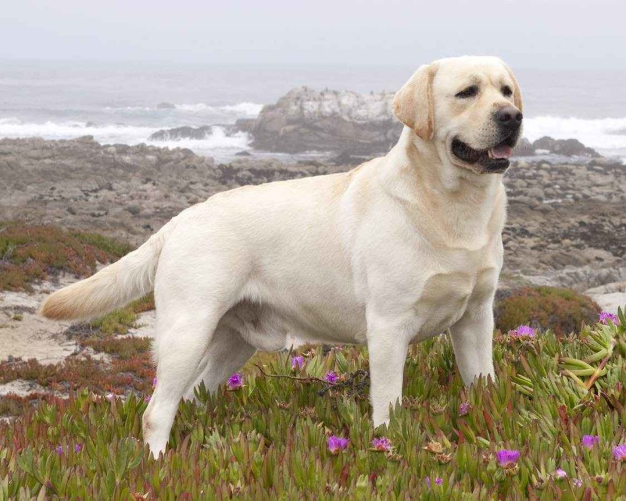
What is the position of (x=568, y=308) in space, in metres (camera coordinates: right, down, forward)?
(4.64, 1.05, 15.13)

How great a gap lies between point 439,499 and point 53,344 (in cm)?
1042

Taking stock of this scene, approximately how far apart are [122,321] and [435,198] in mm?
10308

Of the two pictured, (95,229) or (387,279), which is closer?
(387,279)

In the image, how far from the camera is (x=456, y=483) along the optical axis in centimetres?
348

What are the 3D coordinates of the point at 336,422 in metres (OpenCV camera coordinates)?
(0.14, 1.03, 4.98)

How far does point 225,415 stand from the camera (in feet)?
17.5

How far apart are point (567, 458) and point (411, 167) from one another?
1.79 m

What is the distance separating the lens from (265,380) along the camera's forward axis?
19.1 ft

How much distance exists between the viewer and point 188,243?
16.7 ft

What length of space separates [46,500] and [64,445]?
2.29 ft

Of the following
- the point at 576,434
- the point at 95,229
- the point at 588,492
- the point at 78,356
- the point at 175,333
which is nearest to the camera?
the point at 588,492

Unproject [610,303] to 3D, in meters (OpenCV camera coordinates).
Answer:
(6.13, 1.09, 17.14)

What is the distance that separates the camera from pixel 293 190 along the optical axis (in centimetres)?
525

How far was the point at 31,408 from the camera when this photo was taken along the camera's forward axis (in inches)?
252

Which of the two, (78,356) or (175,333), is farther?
(78,356)

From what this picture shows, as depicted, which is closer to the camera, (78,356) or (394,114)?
(394,114)

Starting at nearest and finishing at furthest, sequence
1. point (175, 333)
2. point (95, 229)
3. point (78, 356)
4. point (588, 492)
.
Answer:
point (588, 492) → point (175, 333) → point (78, 356) → point (95, 229)

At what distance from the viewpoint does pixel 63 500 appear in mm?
3637

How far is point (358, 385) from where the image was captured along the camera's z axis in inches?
218

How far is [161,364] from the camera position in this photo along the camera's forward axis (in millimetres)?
5012

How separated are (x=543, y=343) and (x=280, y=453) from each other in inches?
117

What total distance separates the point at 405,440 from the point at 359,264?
106 centimetres
